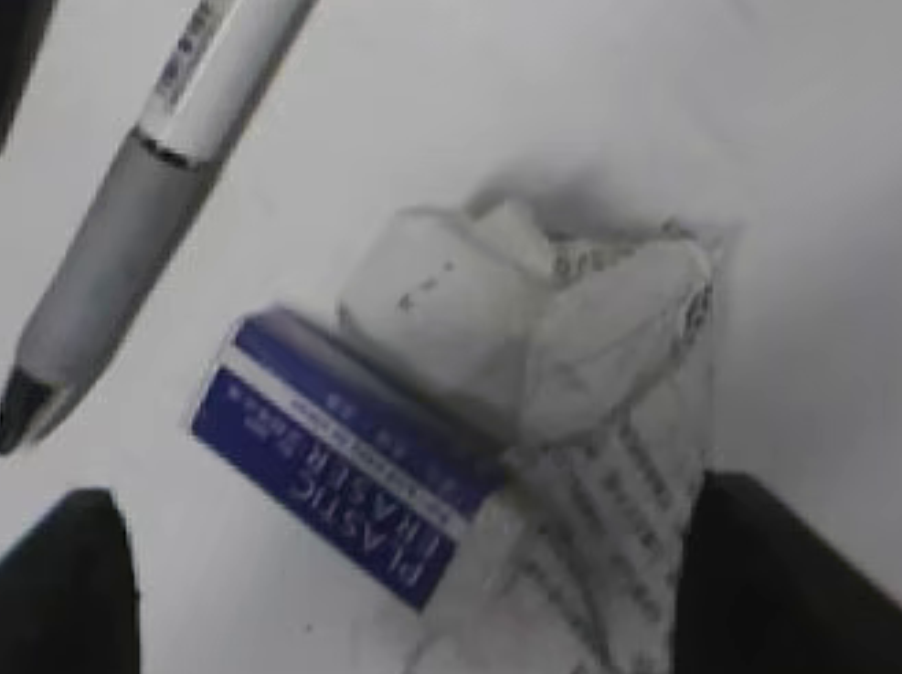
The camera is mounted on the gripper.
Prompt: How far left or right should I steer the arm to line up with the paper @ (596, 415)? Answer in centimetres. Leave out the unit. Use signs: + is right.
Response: +2.4

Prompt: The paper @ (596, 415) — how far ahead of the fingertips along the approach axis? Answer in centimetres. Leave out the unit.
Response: 4.6

